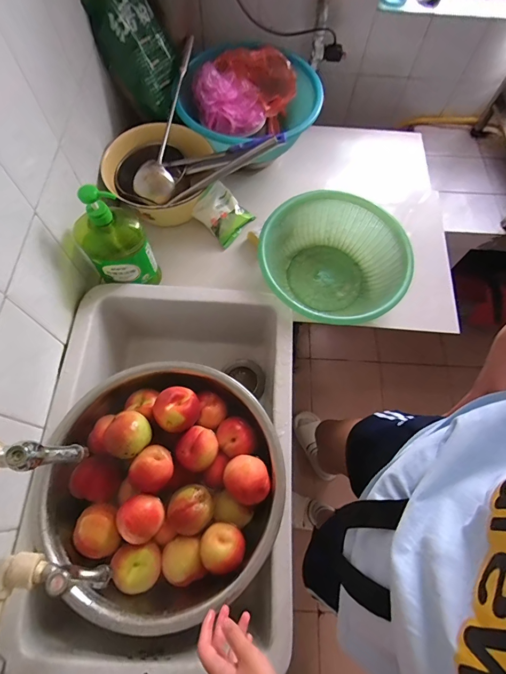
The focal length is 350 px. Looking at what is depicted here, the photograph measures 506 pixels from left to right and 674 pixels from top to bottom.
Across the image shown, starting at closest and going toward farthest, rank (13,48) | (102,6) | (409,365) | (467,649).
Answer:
(467,649) < (13,48) < (102,6) < (409,365)

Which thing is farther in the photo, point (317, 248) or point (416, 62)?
point (416, 62)

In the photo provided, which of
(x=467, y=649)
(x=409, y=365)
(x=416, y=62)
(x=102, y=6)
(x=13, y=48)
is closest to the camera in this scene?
(x=467, y=649)

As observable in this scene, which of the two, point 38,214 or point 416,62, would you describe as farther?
point 416,62

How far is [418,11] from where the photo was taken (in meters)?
0.887

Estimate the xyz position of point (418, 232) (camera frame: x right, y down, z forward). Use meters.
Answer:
(0.450, -0.285, 0.959)

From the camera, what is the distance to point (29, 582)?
421 millimetres

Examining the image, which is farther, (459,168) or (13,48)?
(459,168)

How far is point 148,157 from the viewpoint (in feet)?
2.517

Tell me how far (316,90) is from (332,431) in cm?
83.1

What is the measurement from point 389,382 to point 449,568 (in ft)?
4.015

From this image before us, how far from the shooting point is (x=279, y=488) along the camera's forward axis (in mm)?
575

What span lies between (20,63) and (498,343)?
0.743m

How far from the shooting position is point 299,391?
1.424 m

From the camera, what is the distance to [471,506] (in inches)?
12.88

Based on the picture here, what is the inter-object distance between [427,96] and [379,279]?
69.5 centimetres

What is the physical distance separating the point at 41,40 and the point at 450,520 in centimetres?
83.7

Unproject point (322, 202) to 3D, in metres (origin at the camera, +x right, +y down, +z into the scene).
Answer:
(0.148, -0.288, 0.758)

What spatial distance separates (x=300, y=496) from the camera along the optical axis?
125.4 cm

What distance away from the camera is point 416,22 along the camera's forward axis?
902mm

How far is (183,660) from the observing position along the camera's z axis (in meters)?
0.499

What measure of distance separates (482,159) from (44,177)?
1.148 m

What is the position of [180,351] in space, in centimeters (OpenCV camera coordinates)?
(-18.7, 3.7, 91.1)
